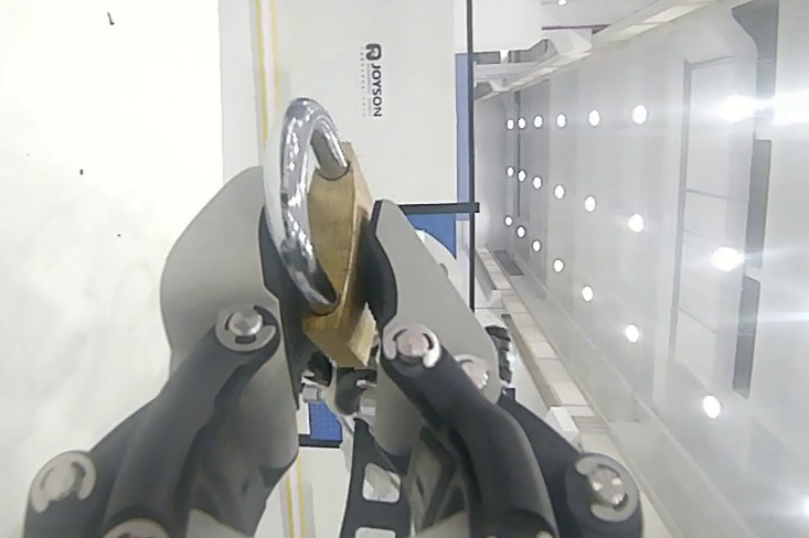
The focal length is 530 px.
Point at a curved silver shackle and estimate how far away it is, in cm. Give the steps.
Location: (307, 148)
Opposite edges: (297, 287), (311, 99)
Span in pixels = √((311 - 297)² + (287 - 99)²) = 189 px
Real span ≈ 3.9 cm
Distance = focal length × real span / span in pixels = 530 × 3.9 / 189 = 10.9 cm
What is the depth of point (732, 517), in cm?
432.6
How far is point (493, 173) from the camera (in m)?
7.099
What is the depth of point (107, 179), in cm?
32.3
